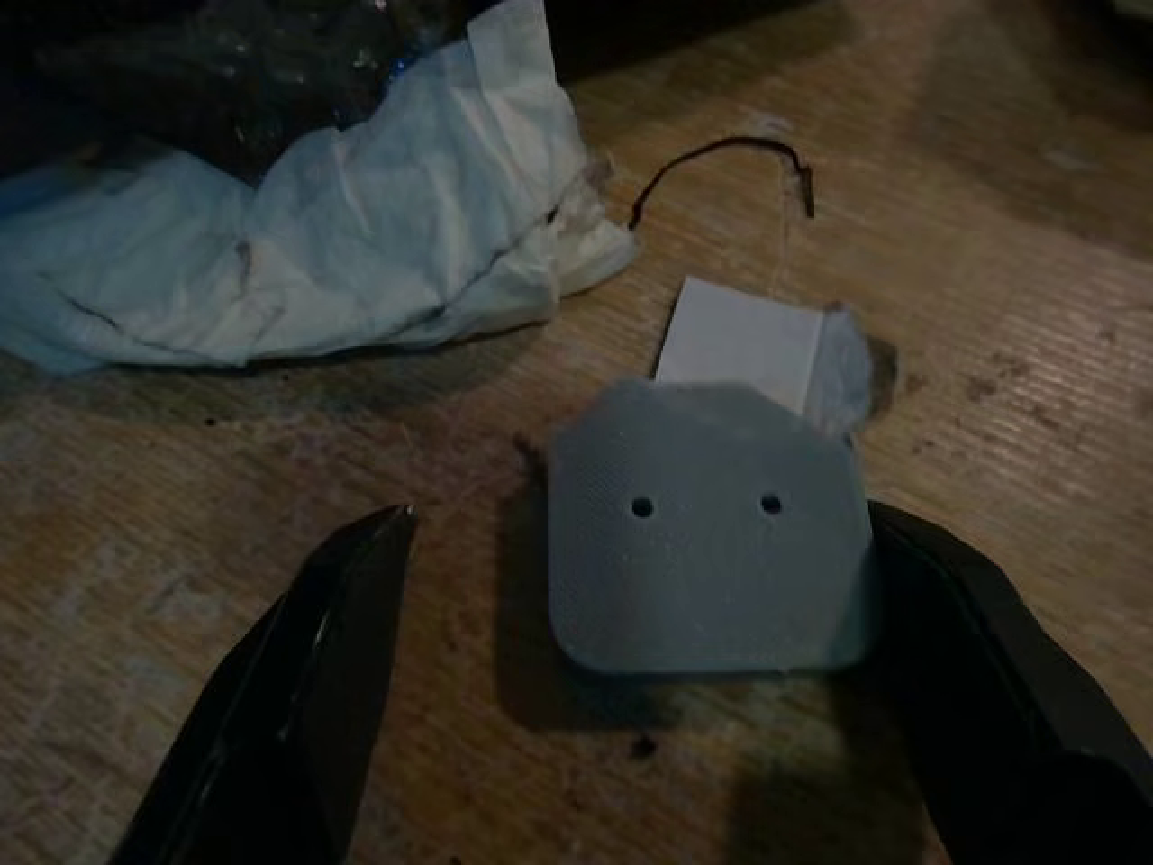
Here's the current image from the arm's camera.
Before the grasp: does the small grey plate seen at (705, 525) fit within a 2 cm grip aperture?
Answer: No.
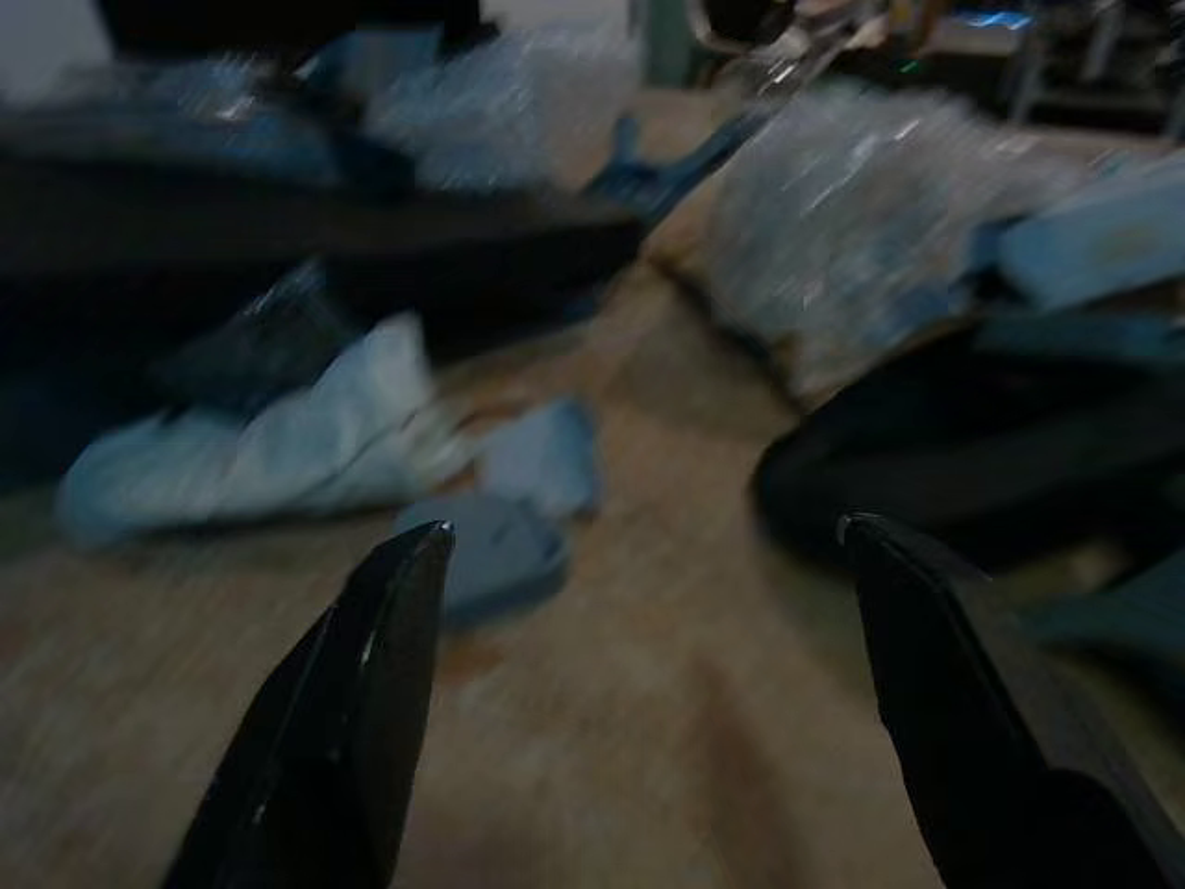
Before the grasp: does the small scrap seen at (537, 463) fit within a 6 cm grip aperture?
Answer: Yes.
